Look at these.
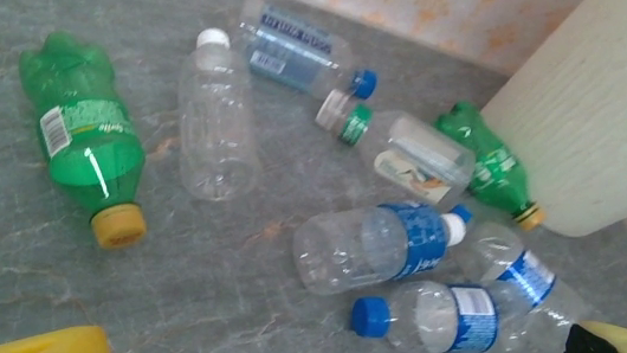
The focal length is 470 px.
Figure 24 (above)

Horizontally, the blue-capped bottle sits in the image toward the right.
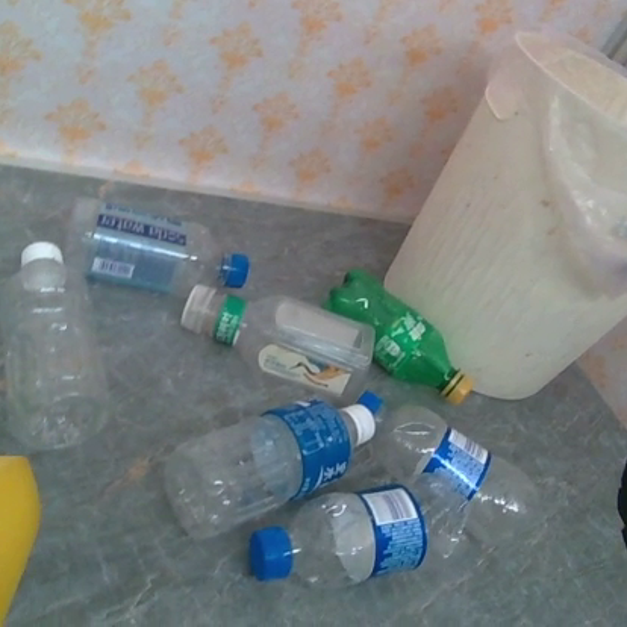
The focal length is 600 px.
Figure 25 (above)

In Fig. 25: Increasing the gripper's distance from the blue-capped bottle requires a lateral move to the right.
